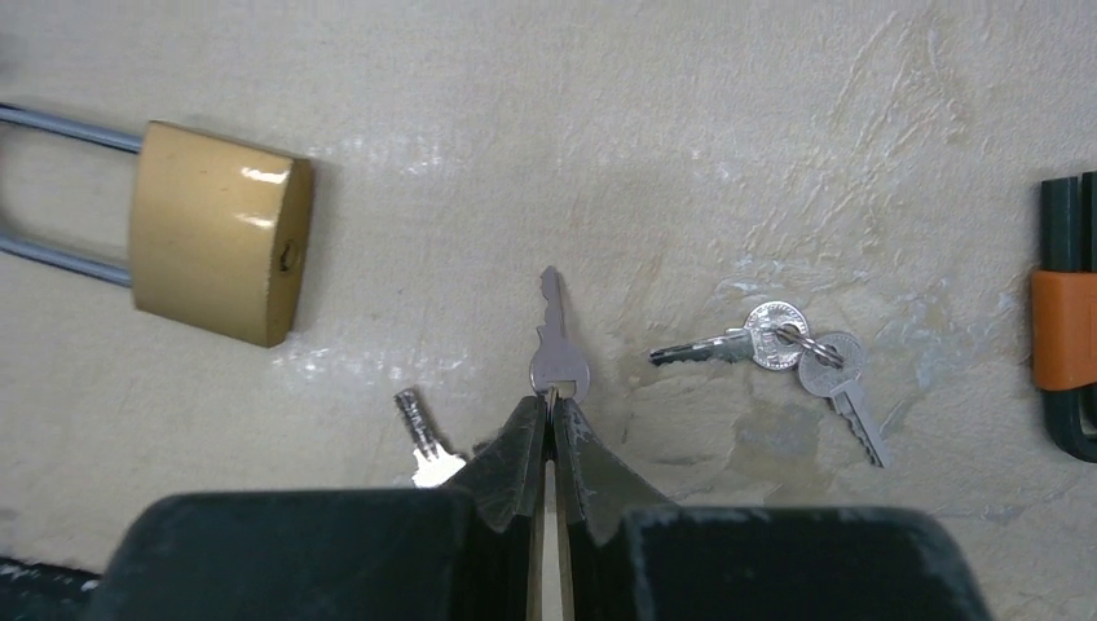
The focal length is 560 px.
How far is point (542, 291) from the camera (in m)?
0.166
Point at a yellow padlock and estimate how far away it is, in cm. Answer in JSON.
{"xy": [223, 190], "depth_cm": 15.3}
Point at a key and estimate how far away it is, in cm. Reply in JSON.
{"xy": [832, 382], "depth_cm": 15.8}
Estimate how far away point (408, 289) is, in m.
0.170
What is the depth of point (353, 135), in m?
0.163
